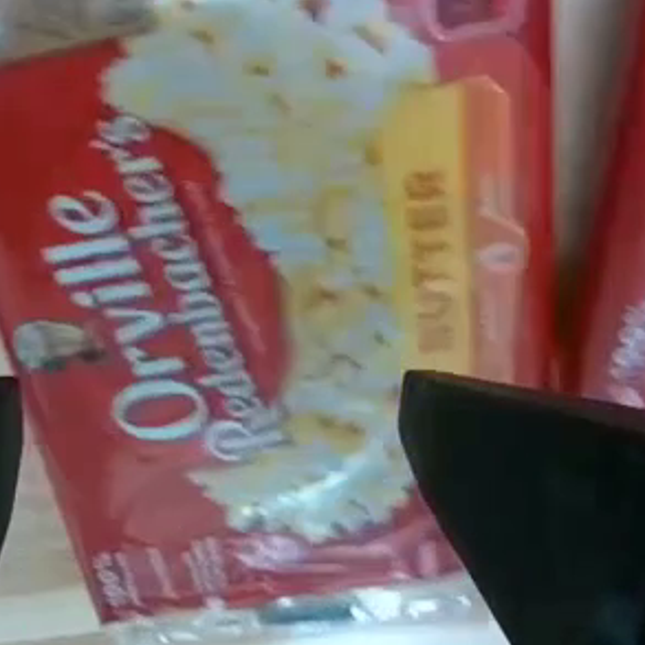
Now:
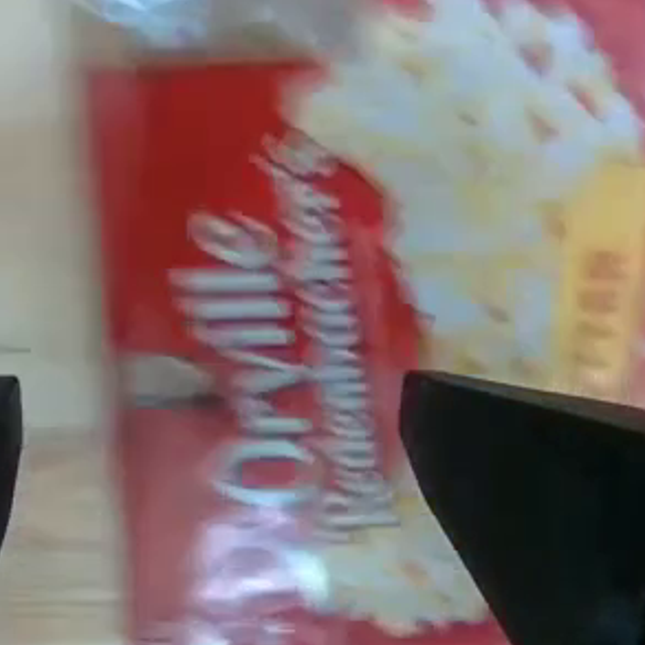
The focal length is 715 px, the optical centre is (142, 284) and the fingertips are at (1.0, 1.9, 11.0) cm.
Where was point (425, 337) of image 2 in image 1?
[275, 274]
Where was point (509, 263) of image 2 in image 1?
[334, 195]
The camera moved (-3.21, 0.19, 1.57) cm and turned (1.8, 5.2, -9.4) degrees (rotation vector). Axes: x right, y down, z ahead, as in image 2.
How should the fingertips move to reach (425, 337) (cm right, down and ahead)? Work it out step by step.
Same point in image 1: (275, 274)
Lens distortion: small
Corrected for the turn = (275, 274) rotated by (-1.8, -5.2, 9.4) degrees = (207, 313)
Shift in x = 207 - 425 = -218 px
Pixels from centre = 207 - 142 = 65 px
Depth = (focal length * move right - pixels from centre * move ahead) / shift = (715 * (-3.21) - 65 * 1.57) / (-218) = (-2295.15 - 102.05) / (-218) = -2397.2 / (-218) = 11.0 cm
Right of the camera = (x - centre x) * depth / focal length = (425 - 142) * 11.0 / 715 = 4.4 cm
Down from the camera = (y - centre y) * depth / focal length = (337 - 284) * 11.0 / 715 = 0.8 cm
Offset = (right, down, depth) - fingertips = (4.4, 0.8, 11.0) - (1.0, 1.9, 11.0) = (3.4, -1.1, 0.0) cm
Between the fingers? maybe
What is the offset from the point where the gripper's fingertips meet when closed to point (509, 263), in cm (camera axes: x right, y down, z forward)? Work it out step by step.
Same point in image 1: (334, 195)
Lens distortion: small
Corrected for the turn = (334, 195) rotated by (-1.8, -5.2, 9.4) degrees = (276, 246)
Shift in x = 276 - 509 = -233 px
Pixels from centre = 276 - 142 = 134 px
Depth = (focal length * move right - pixels from centre * move ahead) / shift = (715 * (-3.21) - 134 * 1.57) / (-233) = (-2295.15 - 210.38) / (-233) = -2505.53 / (-233) = 10.8 cm
Right of the camera = (x - centre x) * depth / focal length = (509 - 142) * 10.8 / 715 = 5.5 cm
Down from the camera = (y - centre y) * depth / focal length = (263 - 284) * 10.8 / 715 = -0.3 cm
Offset = (right, down, depth) - fingertips = (5.5, -0.3, 10.8) - (1.0, 1.9, 11.0) = (4.5, -2.2, -0.2) cm
Between the fingers? no
